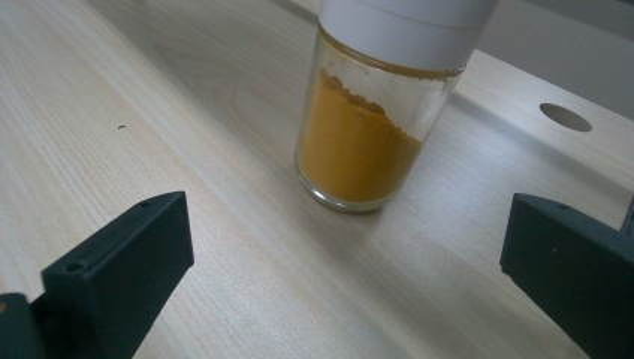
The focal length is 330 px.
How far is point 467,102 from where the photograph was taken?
24.6cm

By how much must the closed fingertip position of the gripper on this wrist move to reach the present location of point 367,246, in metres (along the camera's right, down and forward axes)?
(0.012, 0.021, 0.021)

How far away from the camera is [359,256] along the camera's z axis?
0.423 feet

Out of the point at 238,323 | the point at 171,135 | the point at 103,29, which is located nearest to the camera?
the point at 238,323

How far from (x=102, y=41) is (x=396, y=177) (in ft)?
0.676

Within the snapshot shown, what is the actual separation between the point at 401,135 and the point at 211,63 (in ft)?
0.496

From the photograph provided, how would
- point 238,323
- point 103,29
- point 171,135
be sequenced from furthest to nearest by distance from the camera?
point 103,29 > point 171,135 > point 238,323

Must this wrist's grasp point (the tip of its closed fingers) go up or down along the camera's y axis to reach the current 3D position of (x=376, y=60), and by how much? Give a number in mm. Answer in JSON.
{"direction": "up", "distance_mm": 44}

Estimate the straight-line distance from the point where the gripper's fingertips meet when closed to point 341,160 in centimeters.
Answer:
2.0

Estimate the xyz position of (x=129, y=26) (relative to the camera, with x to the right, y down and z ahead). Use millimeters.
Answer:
(-133, -109, 229)

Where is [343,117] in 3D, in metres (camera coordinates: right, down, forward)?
(0.010, -0.022, 0.117)

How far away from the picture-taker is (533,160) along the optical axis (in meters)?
0.204

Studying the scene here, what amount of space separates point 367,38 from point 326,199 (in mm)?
67

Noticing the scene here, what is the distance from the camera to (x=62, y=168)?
13.1 centimetres

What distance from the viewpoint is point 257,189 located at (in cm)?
14.4

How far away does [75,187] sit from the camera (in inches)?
4.97

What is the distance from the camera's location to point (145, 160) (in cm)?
14.3

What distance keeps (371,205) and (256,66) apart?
13.7cm

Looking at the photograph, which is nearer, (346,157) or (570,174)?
(346,157)

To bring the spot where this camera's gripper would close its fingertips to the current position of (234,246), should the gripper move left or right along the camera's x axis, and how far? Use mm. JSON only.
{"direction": "left", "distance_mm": 40}

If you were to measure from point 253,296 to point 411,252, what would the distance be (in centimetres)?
6.7

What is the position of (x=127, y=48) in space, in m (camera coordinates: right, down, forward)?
(-0.121, -0.084, 0.207)

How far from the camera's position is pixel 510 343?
0.114 meters

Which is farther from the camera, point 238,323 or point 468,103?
point 468,103

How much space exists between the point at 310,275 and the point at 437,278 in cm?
5.1

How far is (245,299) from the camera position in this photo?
0.108 metres
